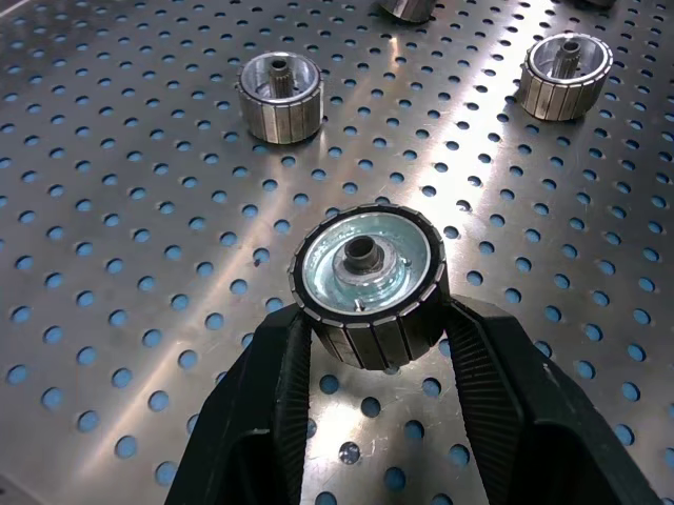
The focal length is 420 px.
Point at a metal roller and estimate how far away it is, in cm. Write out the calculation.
Position in the image: (279, 88)
Endpoints: (278, 51), (281, 143)
Span in the image = sqrt((281 - 278)**2 + (143 - 51)**2) = 92 px
Real span ~ 4.0 cm
Distance from the camera = focal length * real span / span in the image = 420 * 4.0 / 92 = 18.3 cm
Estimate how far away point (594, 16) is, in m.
0.255
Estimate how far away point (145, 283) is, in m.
0.154
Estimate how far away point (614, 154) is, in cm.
19.7
